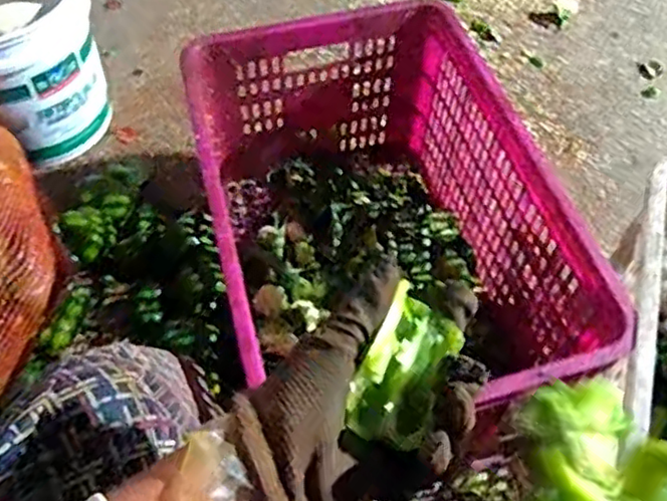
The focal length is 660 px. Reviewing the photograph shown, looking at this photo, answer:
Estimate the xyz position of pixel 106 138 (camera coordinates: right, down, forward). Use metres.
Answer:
(-0.380, -0.190, 1.106)

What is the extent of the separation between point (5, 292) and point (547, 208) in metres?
0.610

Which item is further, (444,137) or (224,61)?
(444,137)

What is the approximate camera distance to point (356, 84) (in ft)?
3.181

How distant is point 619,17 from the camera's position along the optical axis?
1.297 metres

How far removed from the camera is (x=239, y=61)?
2.839ft

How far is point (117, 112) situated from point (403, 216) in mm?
569

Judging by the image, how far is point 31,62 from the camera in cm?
91.1

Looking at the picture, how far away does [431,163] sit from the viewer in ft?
3.323

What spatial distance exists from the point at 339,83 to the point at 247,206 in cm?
24.5

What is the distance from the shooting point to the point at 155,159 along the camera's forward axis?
43.29 inches

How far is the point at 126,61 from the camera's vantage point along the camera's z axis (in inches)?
48.53

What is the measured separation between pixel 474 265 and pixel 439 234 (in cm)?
6.7

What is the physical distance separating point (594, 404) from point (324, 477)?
0.413 feet

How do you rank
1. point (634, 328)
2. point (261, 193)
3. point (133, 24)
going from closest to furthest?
1. point (634, 328)
2. point (261, 193)
3. point (133, 24)

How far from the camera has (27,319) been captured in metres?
0.764

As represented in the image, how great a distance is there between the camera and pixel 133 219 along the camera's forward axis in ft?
3.348

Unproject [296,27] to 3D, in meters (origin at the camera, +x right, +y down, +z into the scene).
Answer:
(-0.048, -0.295, 0.857)

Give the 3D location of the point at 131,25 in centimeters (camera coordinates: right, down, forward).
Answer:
(-40.5, -45.1, 130.1)

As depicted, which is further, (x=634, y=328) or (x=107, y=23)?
(x=107, y=23)

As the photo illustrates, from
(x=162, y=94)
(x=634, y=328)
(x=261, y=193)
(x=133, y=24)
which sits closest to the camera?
(x=634, y=328)

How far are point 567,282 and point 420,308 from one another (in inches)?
15.82

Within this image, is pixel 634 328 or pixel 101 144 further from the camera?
pixel 101 144
